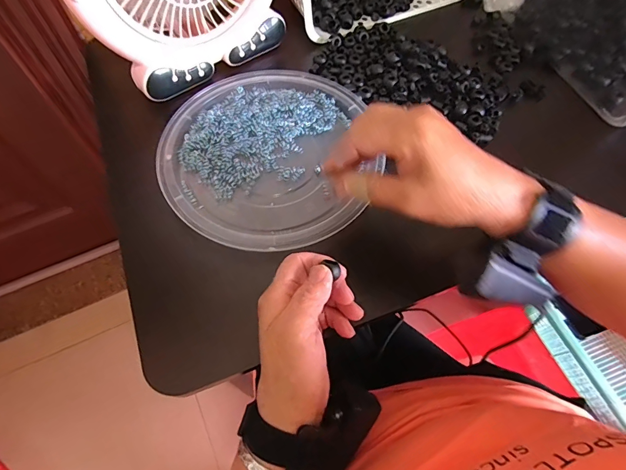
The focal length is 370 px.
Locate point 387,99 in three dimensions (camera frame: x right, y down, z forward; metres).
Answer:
(0.087, -0.161, 0.447)

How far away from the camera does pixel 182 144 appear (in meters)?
0.41

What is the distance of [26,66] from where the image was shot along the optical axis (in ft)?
1.59

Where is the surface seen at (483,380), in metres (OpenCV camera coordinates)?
(0.163, 0.140, 0.367)

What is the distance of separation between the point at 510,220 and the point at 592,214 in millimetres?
83

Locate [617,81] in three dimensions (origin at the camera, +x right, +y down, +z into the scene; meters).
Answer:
(0.362, -0.183, 0.465)

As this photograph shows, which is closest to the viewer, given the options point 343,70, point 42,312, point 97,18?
point 97,18

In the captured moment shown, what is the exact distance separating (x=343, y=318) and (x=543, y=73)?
1.333ft

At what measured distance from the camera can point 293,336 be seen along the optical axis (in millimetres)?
240

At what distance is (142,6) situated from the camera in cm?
37.0

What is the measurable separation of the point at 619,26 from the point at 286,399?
0.60m

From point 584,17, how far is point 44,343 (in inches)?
53.41

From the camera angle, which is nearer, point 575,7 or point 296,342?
point 296,342

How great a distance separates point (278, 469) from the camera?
24.0cm

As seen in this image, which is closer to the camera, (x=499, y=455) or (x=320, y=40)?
(x=499, y=455)

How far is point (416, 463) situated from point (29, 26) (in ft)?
2.09

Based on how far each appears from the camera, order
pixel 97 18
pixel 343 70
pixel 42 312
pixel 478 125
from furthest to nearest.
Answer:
1. pixel 42 312
2. pixel 343 70
3. pixel 478 125
4. pixel 97 18

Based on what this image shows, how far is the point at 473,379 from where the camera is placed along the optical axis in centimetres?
37.0

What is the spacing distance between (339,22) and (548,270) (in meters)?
0.40

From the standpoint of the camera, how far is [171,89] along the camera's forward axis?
434mm

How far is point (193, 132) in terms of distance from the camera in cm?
41.4

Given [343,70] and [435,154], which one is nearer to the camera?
[435,154]

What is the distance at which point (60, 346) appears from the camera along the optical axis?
1021mm
